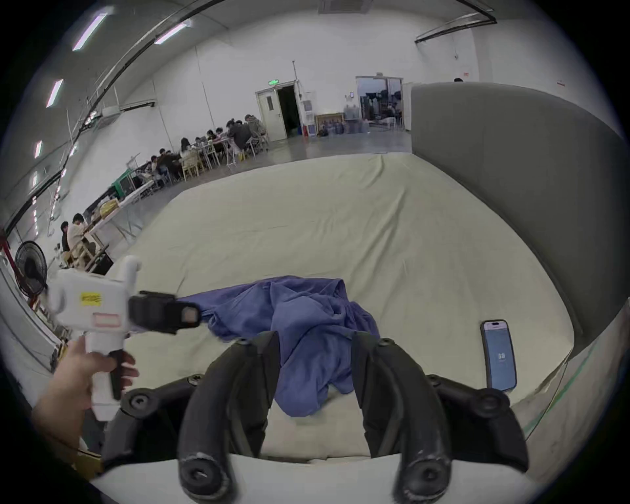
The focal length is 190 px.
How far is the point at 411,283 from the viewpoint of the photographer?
363mm

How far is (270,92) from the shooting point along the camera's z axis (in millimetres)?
4860

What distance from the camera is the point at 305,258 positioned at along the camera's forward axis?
47.3 cm

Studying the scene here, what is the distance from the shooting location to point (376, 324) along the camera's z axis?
0.313 meters

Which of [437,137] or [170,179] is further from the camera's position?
[170,179]

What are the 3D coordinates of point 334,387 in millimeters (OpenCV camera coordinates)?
(30, 210, 240)

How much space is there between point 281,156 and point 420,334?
4663 mm

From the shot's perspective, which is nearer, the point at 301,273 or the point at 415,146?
the point at 301,273

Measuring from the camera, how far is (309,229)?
1.857 ft

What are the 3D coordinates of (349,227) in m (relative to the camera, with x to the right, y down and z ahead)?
(0.104, -0.072, 0.542)

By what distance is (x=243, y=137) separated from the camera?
3962mm

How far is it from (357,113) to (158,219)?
20.970 feet

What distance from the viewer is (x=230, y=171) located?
149.70 inches

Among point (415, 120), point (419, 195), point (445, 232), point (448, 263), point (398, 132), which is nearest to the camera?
point (448, 263)

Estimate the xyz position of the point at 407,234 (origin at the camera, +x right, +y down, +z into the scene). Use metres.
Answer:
(0.258, -0.050, 0.480)

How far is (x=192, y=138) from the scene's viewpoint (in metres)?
5.672

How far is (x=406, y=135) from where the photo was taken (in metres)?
4.776

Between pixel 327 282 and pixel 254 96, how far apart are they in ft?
24.633

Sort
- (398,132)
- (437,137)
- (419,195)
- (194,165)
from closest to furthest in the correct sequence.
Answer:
(419,195)
(437,137)
(194,165)
(398,132)

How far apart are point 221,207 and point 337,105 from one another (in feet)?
21.712

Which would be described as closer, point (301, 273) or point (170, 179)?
point (301, 273)

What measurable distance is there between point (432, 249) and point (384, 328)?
0.841 feet

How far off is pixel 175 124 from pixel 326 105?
6.295m
